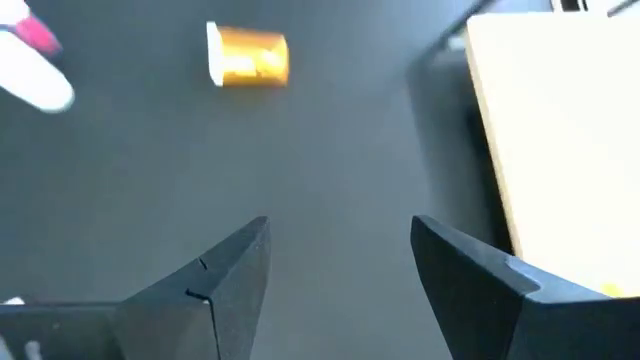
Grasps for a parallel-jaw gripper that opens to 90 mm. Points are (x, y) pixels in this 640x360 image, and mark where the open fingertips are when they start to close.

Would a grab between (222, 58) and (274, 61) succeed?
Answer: No

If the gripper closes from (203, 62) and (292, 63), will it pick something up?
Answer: Yes

